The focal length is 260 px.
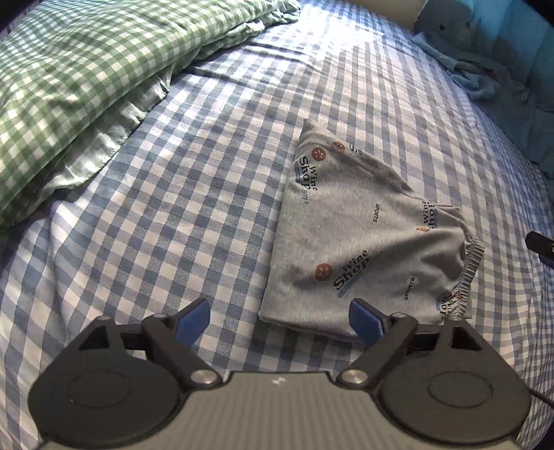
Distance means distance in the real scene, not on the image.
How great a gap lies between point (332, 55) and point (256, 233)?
44.0 cm

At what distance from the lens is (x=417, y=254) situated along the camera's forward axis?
259 millimetres

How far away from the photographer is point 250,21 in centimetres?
35.9

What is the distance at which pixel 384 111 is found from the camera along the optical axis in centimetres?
39.7

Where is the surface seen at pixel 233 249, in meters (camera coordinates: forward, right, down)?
(0.260, -0.047, 0.010)

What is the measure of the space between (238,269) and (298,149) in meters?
0.159

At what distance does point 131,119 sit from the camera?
270 mm

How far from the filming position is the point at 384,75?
455mm

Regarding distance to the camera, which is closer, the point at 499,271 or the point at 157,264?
the point at 157,264

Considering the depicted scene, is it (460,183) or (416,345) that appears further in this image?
(460,183)

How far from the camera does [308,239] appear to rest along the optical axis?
24.4 cm

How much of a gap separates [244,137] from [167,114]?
11.6 centimetres

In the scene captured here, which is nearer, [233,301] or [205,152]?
[233,301]

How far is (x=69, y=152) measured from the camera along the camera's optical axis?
8.67 inches

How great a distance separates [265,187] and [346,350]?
199 mm

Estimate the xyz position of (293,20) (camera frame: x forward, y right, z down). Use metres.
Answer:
(0.466, 0.035, -0.546)

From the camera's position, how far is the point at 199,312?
5.19 inches

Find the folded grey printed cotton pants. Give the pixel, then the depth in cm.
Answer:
(360, 242), 24.8 cm
